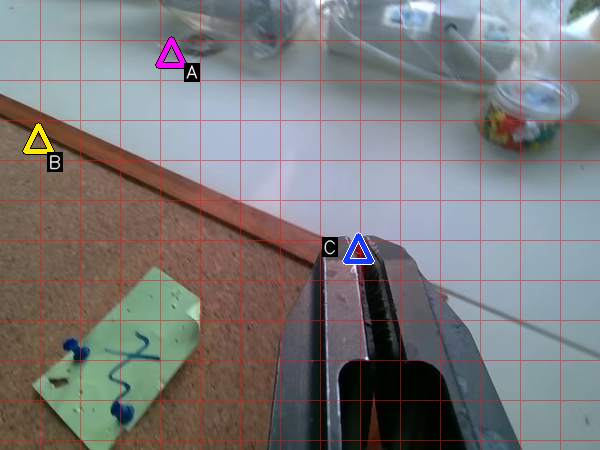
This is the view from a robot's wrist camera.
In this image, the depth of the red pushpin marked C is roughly 8.7 centimetres.
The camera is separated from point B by 28.1 centimetres.
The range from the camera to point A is 37.1 centimetres.
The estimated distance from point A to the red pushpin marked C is 36.5 centimetres.
